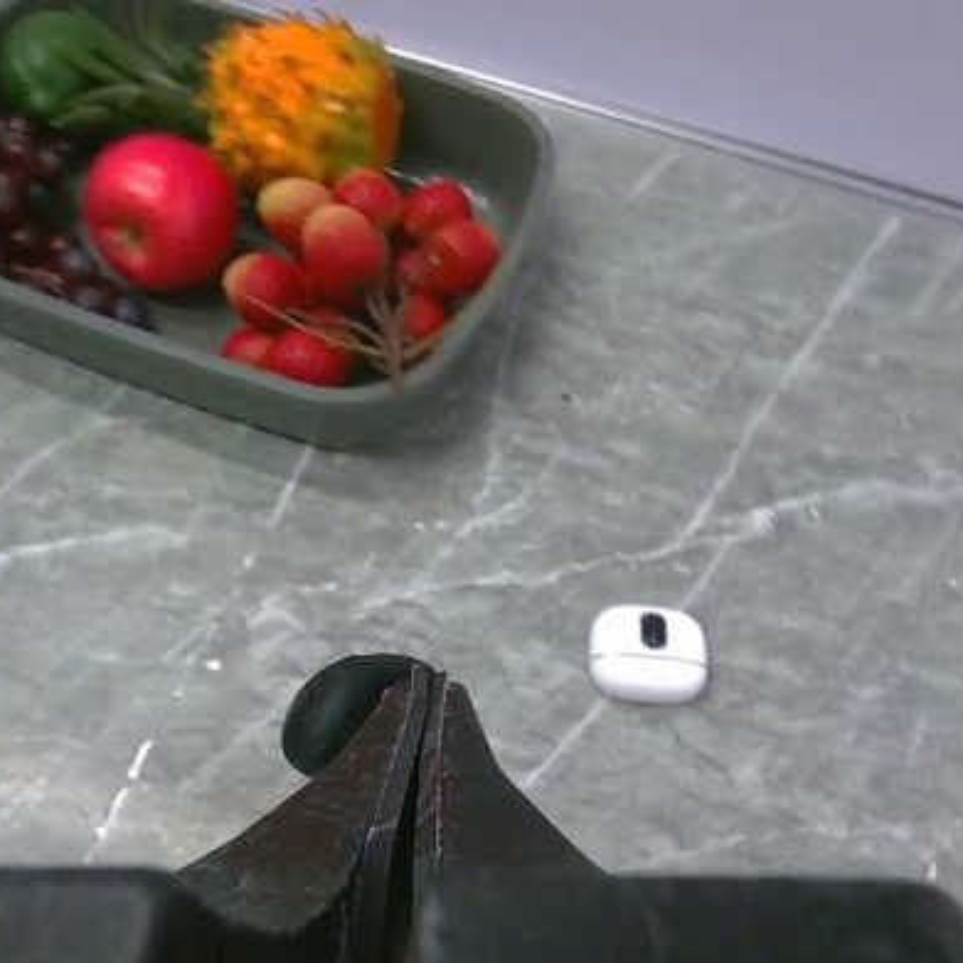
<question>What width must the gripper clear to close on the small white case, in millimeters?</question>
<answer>I'd estimate 53 mm.</answer>
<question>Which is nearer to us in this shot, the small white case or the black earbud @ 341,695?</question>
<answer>the black earbud</answer>
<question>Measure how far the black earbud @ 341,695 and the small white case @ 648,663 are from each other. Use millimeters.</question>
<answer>That's roughly 304 mm.</answer>
